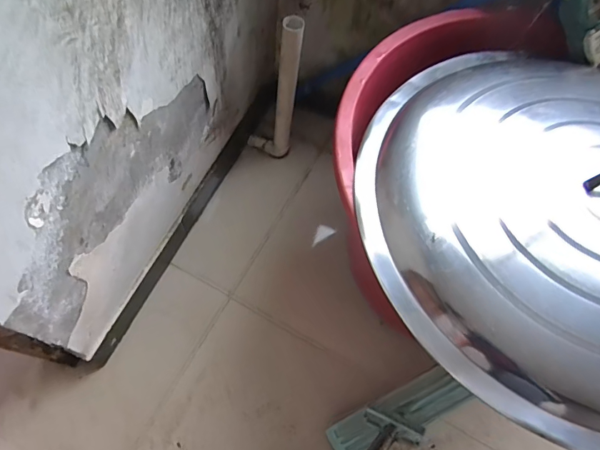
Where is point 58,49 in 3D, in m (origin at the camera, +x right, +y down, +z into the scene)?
(-0.318, -0.230, 0.531)

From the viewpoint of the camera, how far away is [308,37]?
1194 millimetres

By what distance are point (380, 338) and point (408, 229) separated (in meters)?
0.554

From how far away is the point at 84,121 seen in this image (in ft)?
2.071

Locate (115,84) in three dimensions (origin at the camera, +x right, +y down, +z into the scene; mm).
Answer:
(-302, -228, 665)

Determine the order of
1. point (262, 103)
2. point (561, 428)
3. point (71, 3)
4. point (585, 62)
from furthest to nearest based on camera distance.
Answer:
point (262, 103) → point (585, 62) → point (561, 428) → point (71, 3)

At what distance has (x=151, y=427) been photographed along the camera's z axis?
104.8 centimetres

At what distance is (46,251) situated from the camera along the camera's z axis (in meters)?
0.684

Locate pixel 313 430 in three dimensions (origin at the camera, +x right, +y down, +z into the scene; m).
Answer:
(0.030, 0.524, 1.084)

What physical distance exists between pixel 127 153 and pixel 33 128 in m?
0.250

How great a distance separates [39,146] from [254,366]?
30.75 inches

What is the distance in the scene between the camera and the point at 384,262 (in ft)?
2.167

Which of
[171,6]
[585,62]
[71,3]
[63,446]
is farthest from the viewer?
[63,446]

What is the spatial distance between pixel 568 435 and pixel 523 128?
0.513 metres

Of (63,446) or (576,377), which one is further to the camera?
(63,446)

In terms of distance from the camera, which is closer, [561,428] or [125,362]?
[561,428]

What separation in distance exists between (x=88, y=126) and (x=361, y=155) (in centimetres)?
45.7

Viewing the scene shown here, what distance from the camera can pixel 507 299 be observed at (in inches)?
23.91

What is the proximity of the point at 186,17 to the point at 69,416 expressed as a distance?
3.210 feet

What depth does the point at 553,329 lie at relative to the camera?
1.953 ft

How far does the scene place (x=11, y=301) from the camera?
2.133 feet

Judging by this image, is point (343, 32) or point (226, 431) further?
point (343, 32)

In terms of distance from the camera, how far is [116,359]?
3.559ft
